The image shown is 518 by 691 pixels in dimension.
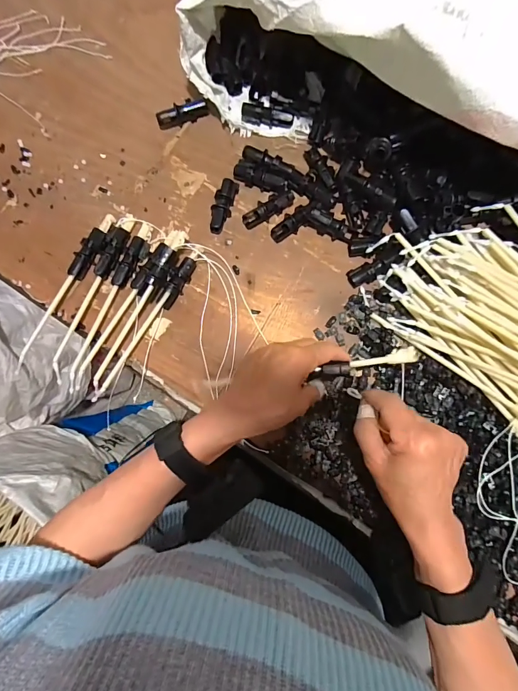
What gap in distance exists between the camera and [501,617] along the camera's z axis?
0.36 m

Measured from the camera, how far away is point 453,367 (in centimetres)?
40.4

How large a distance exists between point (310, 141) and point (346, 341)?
25.8 cm

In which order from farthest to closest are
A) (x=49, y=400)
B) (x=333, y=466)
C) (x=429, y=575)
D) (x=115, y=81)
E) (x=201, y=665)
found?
1. (x=49, y=400)
2. (x=115, y=81)
3. (x=333, y=466)
4. (x=429, y=575)
5. (x=201, y=665)

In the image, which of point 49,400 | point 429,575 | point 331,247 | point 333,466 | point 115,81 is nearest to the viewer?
point 429,575

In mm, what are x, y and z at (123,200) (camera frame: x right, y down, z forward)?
(-177, -188, 470)

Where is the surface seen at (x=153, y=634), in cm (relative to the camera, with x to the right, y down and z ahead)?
(-5.4, 15.0, 18.7)

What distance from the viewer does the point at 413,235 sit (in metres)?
0.41

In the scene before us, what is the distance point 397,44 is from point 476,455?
39.0 cm

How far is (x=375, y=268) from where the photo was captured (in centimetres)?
41.6

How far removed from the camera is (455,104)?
31.2 centimetres

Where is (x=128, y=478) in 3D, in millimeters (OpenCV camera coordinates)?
(-105, 106, 290)

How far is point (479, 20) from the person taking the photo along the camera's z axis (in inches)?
11.65

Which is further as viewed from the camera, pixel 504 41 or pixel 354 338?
pixel 354 338

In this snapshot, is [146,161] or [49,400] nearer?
[146,161]

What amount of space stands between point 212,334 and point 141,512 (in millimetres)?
209

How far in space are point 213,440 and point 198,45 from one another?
438mm

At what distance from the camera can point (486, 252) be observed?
39.6 centimetres

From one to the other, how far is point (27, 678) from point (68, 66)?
0.66 metres

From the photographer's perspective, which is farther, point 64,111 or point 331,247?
point 64,111

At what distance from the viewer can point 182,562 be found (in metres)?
0.23

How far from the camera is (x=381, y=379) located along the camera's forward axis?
1.354 ft

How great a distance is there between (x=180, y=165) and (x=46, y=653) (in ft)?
1.60
